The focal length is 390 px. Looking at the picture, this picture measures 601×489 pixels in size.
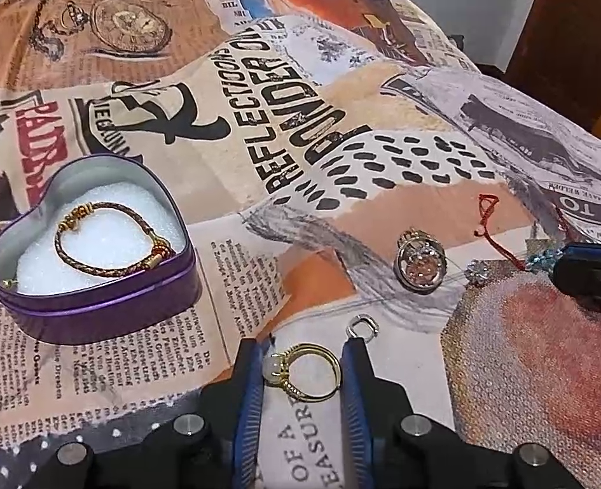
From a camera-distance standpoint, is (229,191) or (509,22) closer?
(229,191)

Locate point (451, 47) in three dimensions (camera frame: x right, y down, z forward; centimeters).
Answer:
(26.0, -34.2, 58.0)

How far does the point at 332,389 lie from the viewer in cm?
11.8

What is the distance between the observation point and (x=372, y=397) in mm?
90

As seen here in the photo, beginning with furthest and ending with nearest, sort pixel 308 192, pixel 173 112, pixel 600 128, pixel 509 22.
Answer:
pixel 509 22
pixel 600 128
pixel 173 112
pixel 308 192

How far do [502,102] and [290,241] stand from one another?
0.318 m

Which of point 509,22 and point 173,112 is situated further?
point 509,22

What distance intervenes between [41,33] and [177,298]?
1.517ft

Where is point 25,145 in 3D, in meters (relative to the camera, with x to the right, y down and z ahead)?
(-0.195, -0.071, 0.221)

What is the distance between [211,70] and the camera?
0.296 m

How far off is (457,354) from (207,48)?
52.1 cm

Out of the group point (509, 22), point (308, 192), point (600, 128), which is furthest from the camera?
point (509, 22)

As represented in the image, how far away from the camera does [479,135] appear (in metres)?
0.280

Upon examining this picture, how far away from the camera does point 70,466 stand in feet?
0.196

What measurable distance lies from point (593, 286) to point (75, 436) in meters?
0.228

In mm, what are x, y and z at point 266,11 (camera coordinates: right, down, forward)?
(-62, -422, 617)

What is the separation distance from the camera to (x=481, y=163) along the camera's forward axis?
0.214m

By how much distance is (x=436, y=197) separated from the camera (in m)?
0.189

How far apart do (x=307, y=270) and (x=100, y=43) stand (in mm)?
468

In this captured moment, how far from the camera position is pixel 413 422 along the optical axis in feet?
0.255

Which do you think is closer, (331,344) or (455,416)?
(455,416)

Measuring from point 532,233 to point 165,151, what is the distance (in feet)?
0.724

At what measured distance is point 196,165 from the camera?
0.765ft
